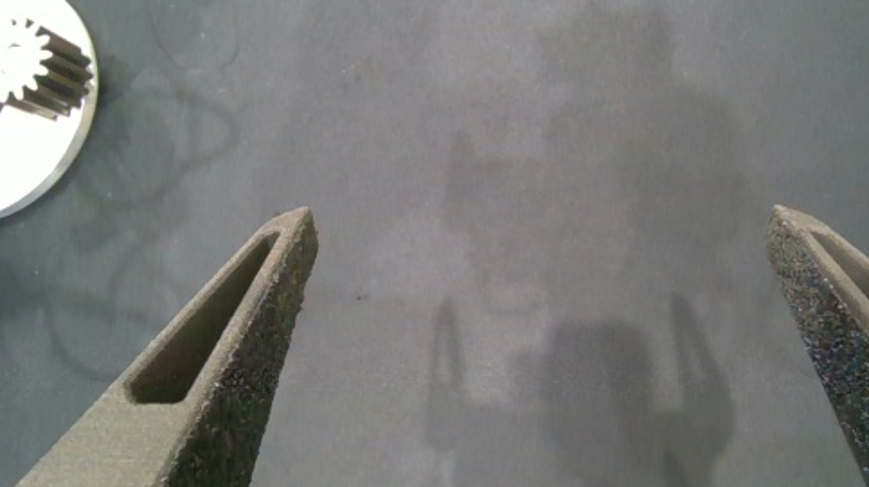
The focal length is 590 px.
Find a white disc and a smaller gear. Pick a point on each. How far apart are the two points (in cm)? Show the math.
White disc: at (13, 160), depth ≈ 29.6 cm
Smaller gear: at (33, 72), depth ≈ 26.8 cm
Gap across the image ≈ 4.9 cm
Depth gap = 29.6 − 26.8 = 2.8 cm
Total distance = √(gap across the image² + depth gap²) = √(4.9² + 2.8²) = 5.6 cm
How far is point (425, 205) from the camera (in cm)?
27.6
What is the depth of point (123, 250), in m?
0.29
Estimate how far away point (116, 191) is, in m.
0.30
